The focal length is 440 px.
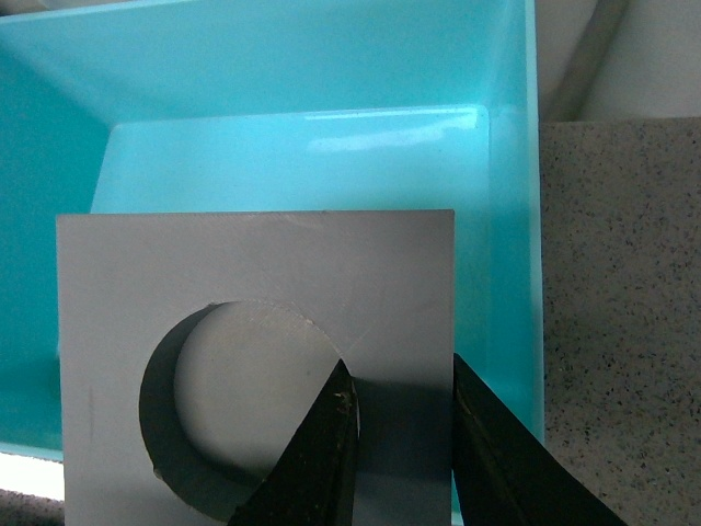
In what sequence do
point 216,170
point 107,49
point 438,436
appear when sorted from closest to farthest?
point 438,436 < point 107,49 < point 216,170

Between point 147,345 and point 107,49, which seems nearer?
point 147,345

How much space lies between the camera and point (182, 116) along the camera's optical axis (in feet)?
1.114

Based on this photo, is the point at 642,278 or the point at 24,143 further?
the point at 24,143

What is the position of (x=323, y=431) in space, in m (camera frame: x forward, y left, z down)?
(0.072, 0.005, 0.027)

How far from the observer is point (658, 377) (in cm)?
22.8

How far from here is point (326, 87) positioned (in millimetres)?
288

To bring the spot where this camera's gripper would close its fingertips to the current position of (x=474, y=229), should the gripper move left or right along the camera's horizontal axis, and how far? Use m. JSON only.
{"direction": "right", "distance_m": 0.068}

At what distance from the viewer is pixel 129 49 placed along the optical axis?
273 millimetres

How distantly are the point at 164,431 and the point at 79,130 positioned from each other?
314 millimetres

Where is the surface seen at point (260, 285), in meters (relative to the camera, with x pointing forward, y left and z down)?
(0.093, 0.019, 0.004)

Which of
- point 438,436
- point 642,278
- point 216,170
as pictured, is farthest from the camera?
point 216,170

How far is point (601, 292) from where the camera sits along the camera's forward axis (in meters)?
0.245

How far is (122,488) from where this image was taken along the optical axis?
3.81 inches

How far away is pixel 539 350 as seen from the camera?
0.493ft

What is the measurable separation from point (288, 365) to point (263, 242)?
30 mm

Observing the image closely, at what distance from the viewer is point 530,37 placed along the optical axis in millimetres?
181

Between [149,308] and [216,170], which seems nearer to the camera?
[149,308]

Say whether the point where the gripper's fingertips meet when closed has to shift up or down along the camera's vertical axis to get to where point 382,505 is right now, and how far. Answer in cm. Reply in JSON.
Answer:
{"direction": "down", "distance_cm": 2.6}

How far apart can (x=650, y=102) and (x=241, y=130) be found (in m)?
0.274

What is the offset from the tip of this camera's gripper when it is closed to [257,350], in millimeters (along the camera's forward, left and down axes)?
(3, 30, -3)

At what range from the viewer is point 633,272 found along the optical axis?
24.4cm

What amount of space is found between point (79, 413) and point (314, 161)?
0.237m

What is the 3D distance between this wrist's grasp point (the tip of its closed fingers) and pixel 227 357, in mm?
38

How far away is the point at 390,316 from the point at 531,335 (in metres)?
0.085

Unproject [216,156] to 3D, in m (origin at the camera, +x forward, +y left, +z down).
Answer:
(0.327, 0.102, -0.084)

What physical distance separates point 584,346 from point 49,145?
0.374 metres
